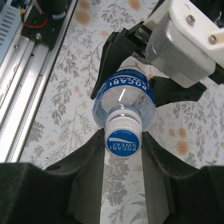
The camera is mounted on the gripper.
Q: How wide does the bottle located at x=125, y=95 measure? Report lengths in inches.
A: 2.5
Q: Compute the depth of the bottle located at x=125, y=95 in camera coordinates. Report lengths in inches.
A: 6.8
